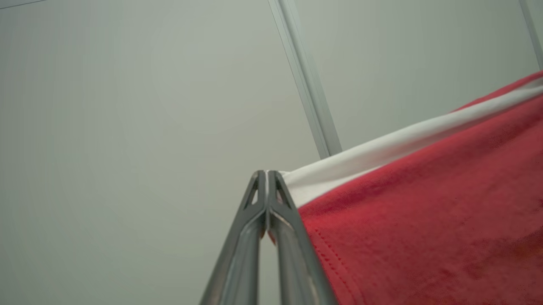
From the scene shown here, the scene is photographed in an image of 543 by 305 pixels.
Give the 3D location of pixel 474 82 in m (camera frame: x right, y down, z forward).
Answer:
(0.491, -0.196, 0.480)

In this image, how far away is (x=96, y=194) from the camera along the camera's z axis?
403 millimetres

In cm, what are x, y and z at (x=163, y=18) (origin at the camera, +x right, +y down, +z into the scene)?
(-23.8, -31.8, 43.9)

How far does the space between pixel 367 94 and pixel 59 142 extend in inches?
25.40

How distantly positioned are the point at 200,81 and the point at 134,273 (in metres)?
0.431

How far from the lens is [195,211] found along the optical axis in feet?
1.494

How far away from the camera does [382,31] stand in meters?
0.455

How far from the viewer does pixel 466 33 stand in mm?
471

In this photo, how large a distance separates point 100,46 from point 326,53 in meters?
0.473

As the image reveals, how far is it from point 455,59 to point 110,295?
92.1 cm

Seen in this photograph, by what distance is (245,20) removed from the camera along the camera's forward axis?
447 mm

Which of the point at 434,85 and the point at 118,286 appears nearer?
the point at 118,286

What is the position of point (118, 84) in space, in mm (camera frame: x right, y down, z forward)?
(-319, -164, 419)

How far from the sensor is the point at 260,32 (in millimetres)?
447

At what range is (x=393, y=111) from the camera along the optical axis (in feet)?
1.548

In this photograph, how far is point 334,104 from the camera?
45.6 cm

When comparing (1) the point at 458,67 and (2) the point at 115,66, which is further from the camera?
(1) the point at 458,67

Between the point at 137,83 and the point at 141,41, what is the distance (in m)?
0.092

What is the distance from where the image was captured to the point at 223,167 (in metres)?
0.478

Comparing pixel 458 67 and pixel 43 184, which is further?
pixel 458 67

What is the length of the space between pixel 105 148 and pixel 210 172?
0.702ft
